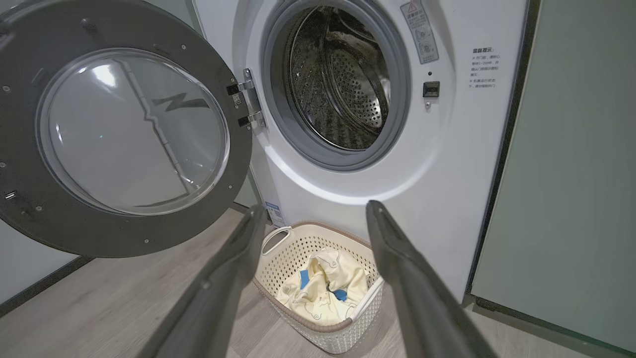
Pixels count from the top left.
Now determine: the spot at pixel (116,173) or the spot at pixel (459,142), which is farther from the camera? The spot at pixel (116,173)
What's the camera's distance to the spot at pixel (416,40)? 32.8 cm
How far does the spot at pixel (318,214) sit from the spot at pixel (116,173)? 44.5 cm
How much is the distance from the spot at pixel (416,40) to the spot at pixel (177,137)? 45.8 cm
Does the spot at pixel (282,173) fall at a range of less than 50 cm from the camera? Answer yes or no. No
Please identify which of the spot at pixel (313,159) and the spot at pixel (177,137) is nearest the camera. The spot at pixel (177,137)
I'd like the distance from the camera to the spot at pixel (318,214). 66.1 cm
